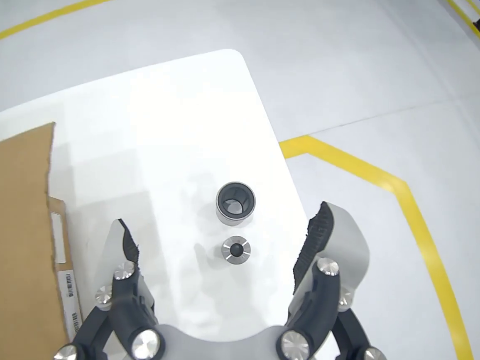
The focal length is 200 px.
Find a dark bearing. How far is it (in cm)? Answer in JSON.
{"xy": [235, 199], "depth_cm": 31.2}
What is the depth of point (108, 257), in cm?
9.1
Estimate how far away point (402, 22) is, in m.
1.25
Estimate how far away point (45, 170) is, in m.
0.14
